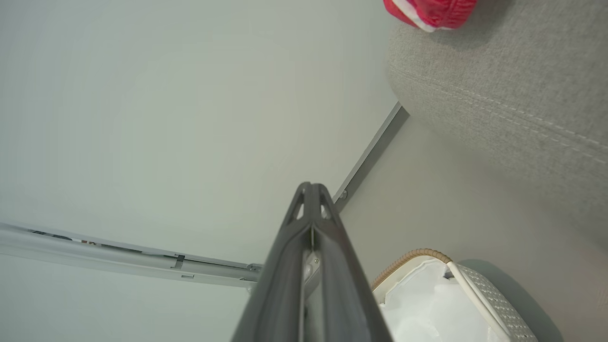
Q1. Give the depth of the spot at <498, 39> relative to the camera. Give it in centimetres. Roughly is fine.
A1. 17 cm

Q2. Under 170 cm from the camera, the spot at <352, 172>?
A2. yes

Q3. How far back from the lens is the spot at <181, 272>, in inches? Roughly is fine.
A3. 29 in

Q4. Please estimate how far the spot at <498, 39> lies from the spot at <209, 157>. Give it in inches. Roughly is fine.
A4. 25 in

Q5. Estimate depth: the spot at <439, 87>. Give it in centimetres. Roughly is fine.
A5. 24 cm

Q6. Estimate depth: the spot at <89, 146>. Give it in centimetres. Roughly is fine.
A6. 57 cm

